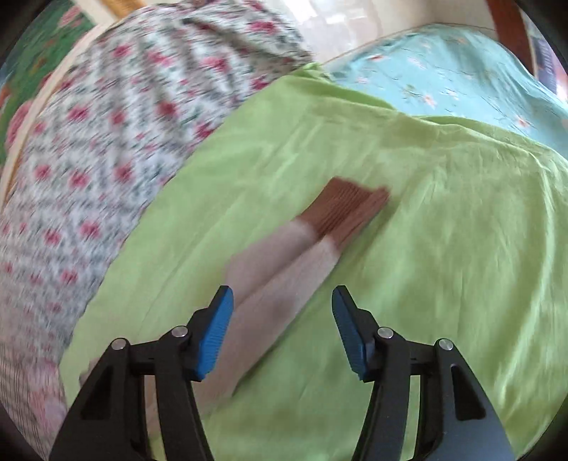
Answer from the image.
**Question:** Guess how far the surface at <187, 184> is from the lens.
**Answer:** The range from the camera to the surface at <187, 184> is 36.5 centimetres.

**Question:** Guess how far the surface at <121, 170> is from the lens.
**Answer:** The range from the camera to the surface at <121, 170> is 40.7 centimetres.

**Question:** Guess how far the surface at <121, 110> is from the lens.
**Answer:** The range from the camera to the surface at <121, 110> is 35.0 centimetres.

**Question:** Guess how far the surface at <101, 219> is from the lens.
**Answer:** The range from the camera to the surface at <101, 219> is 40.5 centimetres.

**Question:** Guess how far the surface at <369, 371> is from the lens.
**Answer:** The range from the camera to the surface at <369, 371> is 6.0 centimetres.

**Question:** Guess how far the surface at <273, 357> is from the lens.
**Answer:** The range from the camera to the surface at <273, 357> is 14.7 centimetres.

